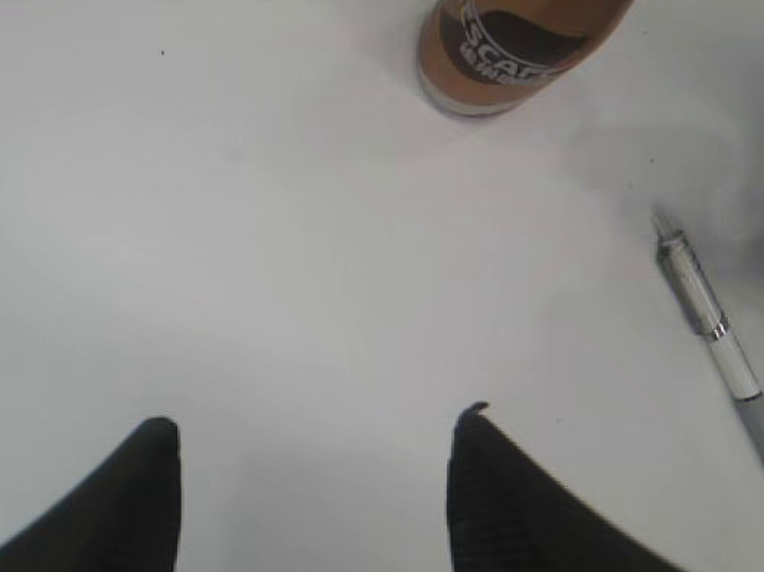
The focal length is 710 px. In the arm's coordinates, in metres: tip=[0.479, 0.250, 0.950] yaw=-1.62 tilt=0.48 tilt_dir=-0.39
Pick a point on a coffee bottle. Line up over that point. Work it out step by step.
Coffee bottle: pixel (519, 38)
Spot straight below the gripper: (235, 386)
Offset right in the picture ≈ 0.091 m
Offset up in the picture ≈ 0.127 m
Picture right, in the arm's axes = (cos(yaw), sin(yaw)) = (cos(-1.62), sin(-1.62)) = (-0.049, -0.999)
Picture up, in the arm's axes = (-sin(yaw), cos(yaw)) = (0.999, -0.049)
Move = offset right × picture right + offset up × picture up = 0.091 × (-0.049, -0.999) + 0.127 × (0.999, -0.049) = (0.122, -0.097) m
New position = tip + move = (0.479, 0.250) + (0.122, -0.097) = (0.601, 0.153) m
Length of the move = √(0.122² + (-0.097)²) = 0.156 m
Lined up before moving (within 0.02 m)? 0.156 ≥ 0.02, so no
